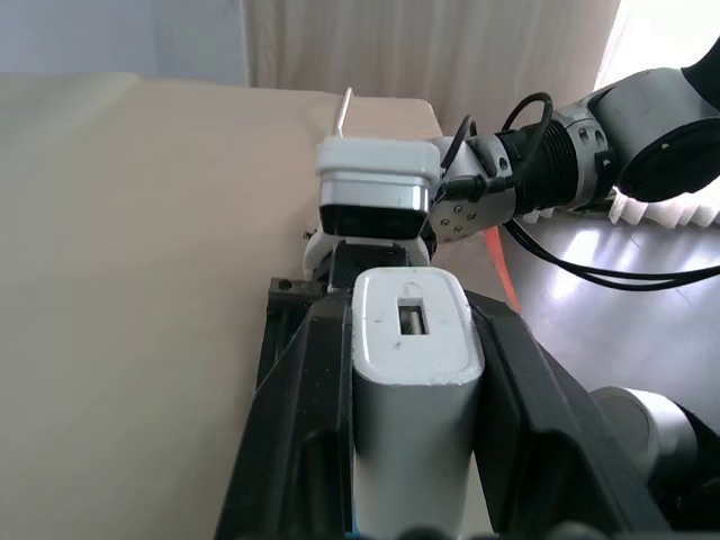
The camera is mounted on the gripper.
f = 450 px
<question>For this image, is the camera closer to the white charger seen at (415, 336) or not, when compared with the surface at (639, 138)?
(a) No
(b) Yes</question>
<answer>(b)</answer>
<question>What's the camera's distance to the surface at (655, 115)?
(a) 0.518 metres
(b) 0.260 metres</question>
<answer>(b)</answer>
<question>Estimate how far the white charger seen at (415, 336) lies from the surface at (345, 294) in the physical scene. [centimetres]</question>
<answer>2.1 centimetres</answer>
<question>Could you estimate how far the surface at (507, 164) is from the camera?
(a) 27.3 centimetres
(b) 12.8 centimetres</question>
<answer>(a)</answer>
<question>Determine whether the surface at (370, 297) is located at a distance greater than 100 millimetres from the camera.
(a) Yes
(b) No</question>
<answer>(b)</answer>
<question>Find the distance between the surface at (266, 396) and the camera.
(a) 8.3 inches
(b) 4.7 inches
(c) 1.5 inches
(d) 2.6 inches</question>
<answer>(d)</answer>
